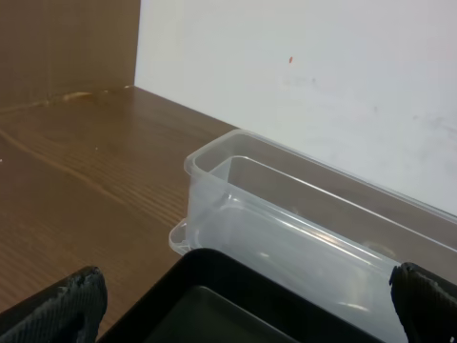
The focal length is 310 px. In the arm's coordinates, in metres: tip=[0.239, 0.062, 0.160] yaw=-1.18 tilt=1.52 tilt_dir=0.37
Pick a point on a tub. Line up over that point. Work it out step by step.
Tub: at (321, 239)
Spot straight below the gripper: below the picture
Offset right in the picture ≈ 0.085 m
Offset up in the picture ≈ 0.127 m
Picture right, in the arm's axes = (cos(yaw), sin(yaw)) = (cos(-1.18), sin(-1.18)) = (0.381, -0.925)
Picture up, in the arm's axes = (-sin(yaw), cos(yaw)) = (0.925, 0.381)
Move = offset right * picture right + offset up * picture up = 0.085 * (0.381, -0.925) + 0.127 * (0.925, 0.381) = (0.150, -0.030) m
New position = tip + move = (0.239, 0.062) + (0.150, -0.030) = (0.389, 0.032) m
Length of the move = sqrt(0.150^2 + (-0.030)^2) = 0.153 m
Lined up before the move (within 0.02 m)? 0.153 >= 0.02, so no
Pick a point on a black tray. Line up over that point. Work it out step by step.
Black tray: at (217, 287)
Spot straight below the gripper: below the picture
Offset right in the picture ≈ 0.017 m
Offset up in the picture ≈ 0.136 m
Picture right, in the arm's axes = (cos(yaw), sin(yaw)) = (cos(-1.18), sin(-1.18)) = (0.381, -0.925)
Picture up, in the arm's axes = (-sin(yaw), cos(yaw)) = (0.925, 0.381)
Move = offset right * picture right + offset up * picture up = 0.017 * (0.381, -0.925) + 0.136 * (0.925, 0.381) = (0.132, 0.036) m
New position = tip + move = (0.239, 0.062) + (0.132, 0.036) = (0.371, 0.098) m
Length of the move = sqrt(0.132^2 + 0.036^2) = 0.137 m
Lined up before the move (within 0.02 m)? 0.137 >= 0.02, so no
